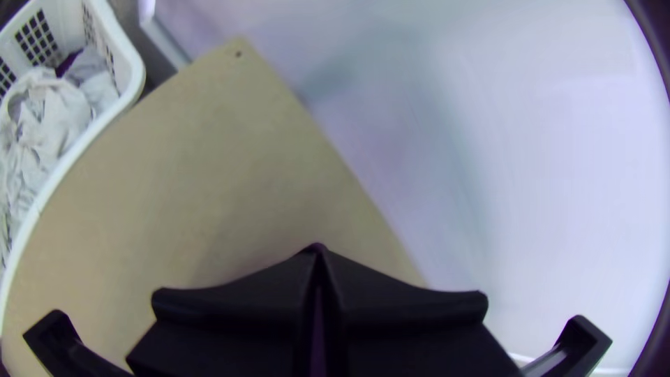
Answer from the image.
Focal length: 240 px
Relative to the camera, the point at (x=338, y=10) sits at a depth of 0.237 metres.
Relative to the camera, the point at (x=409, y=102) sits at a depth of 0.293 metres.
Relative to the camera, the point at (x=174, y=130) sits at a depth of 0.228 metres.
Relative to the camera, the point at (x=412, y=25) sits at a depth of 0.204 metres.
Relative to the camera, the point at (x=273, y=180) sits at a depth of 0.293 metres.
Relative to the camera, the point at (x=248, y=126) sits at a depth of 0.276 metres.
